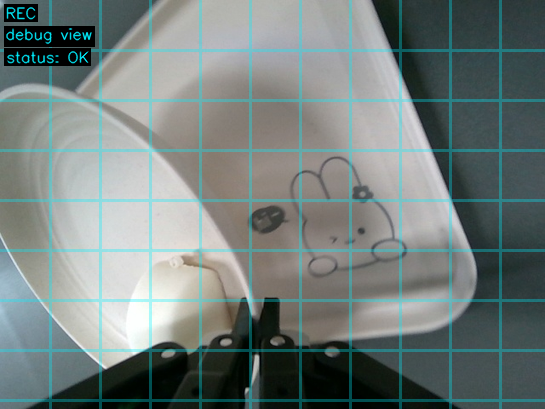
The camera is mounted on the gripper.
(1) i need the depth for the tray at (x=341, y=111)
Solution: Approx. 16 cm
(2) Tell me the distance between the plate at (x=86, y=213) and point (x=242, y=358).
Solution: Approx. 15 cm
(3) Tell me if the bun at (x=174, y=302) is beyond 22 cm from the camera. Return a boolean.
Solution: False
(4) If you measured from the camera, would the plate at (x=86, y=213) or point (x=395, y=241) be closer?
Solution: Point (x=395, y=241)
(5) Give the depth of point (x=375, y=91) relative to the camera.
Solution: Approx. 15 cm
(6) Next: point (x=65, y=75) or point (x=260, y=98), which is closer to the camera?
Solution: Point (x=260, y=98)
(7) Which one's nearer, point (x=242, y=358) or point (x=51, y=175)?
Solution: Point (x=242, y=358)
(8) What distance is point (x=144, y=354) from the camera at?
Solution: Approx. 11 cm
